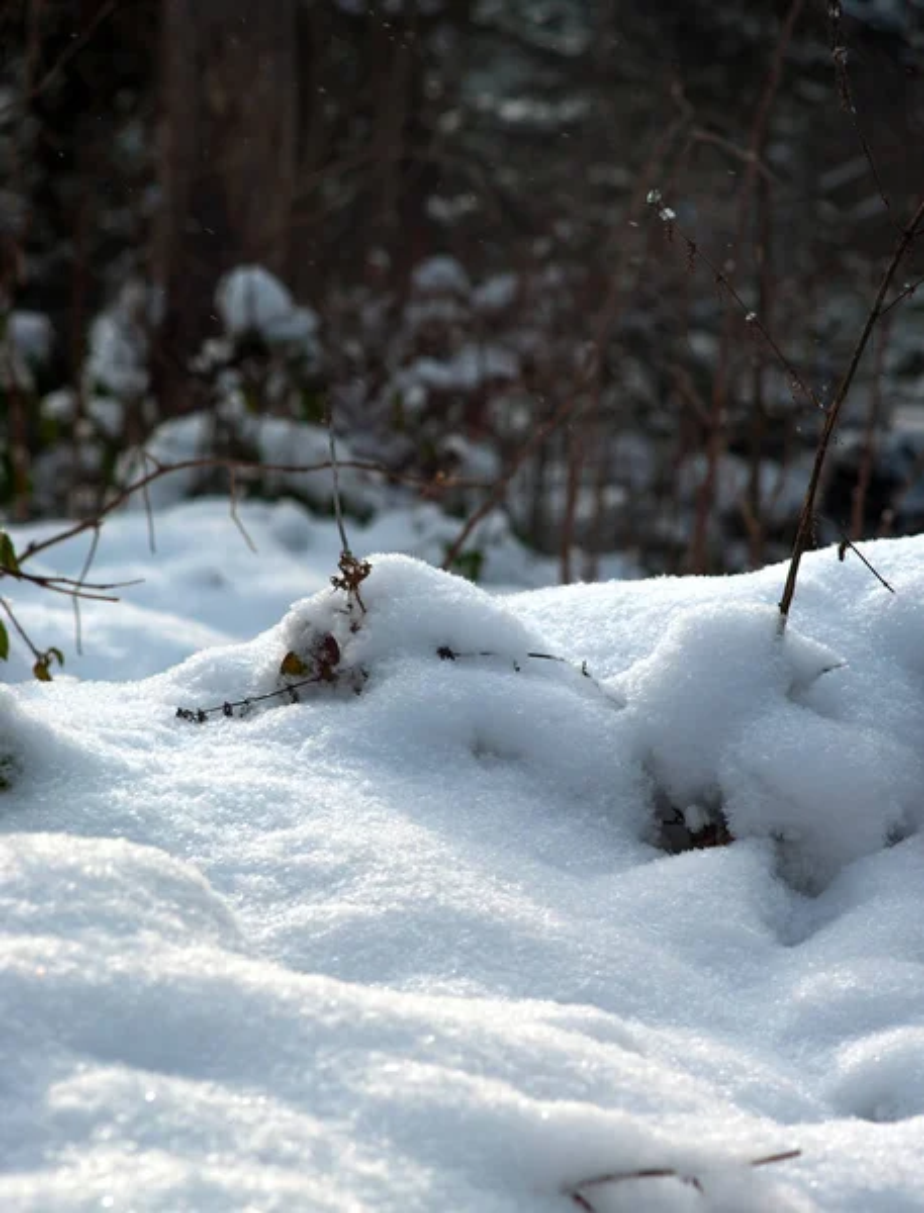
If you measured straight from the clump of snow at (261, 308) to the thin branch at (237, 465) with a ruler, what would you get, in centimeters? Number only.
159.0

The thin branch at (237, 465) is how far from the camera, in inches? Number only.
71.9

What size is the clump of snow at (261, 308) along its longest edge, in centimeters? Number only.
18.0

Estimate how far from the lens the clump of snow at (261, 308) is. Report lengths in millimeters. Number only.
3368

